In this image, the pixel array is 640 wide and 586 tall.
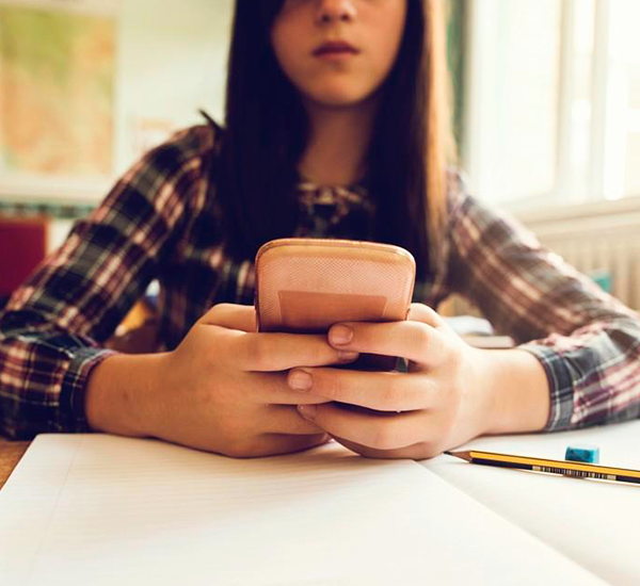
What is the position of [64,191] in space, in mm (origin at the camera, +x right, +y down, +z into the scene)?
(-1147, -457, 2834)

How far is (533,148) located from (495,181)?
0.81 feet

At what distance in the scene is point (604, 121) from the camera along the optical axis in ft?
5.41

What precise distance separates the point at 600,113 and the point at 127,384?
5.09 ft

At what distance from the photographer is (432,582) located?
0.24 meters

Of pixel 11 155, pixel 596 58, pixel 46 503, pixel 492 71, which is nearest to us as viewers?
pixel 46 503

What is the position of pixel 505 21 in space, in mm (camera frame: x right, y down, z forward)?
(674, -989, 2299)

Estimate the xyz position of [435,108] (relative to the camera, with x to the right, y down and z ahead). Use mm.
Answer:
(160, -257, 875)

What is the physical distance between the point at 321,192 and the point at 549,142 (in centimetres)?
143

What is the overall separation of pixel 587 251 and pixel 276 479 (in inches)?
48.8

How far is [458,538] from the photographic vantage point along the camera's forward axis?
0.28 metres

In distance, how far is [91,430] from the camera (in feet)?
1.70

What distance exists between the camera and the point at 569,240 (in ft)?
5.03

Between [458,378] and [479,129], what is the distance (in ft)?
6.82

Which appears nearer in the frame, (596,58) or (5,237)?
(596,58)

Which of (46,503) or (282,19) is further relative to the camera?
(282,19)

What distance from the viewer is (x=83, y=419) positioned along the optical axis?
52 centimetres

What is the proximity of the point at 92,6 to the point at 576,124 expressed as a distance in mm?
2166

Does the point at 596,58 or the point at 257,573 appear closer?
the point at 257,573

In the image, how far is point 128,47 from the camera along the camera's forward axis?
2.89 m

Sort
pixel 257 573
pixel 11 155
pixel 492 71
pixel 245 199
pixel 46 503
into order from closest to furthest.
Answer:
pixel 257 573
pixel 46 503
pixel 245 199
pixel 492 71
pixel 11 155

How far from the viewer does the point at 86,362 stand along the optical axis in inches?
21.2

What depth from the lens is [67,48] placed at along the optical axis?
110 inches
